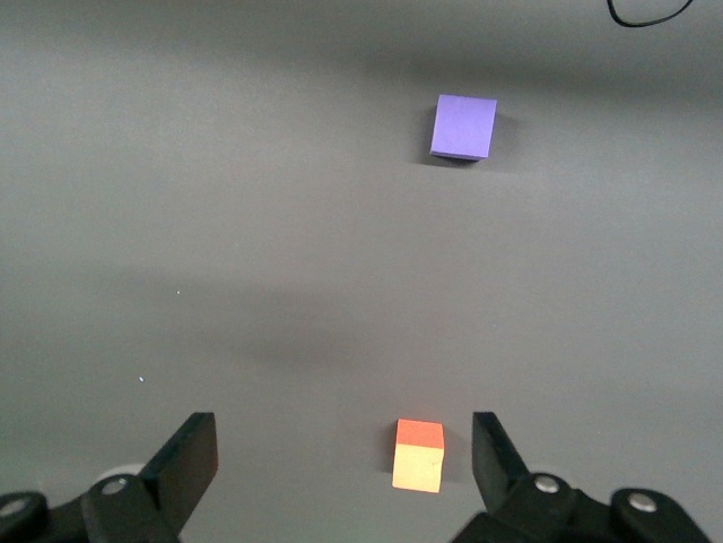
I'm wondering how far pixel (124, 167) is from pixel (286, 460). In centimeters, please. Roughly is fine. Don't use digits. forty-seven centimetres
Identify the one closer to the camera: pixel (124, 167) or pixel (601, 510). pixel (601, 510)
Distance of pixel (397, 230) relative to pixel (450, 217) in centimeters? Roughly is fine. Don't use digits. seven centimetres
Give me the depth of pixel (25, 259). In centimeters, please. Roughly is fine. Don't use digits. sixty-three centimetres
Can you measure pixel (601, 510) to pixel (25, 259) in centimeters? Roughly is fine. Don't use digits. seventy-six centimetres
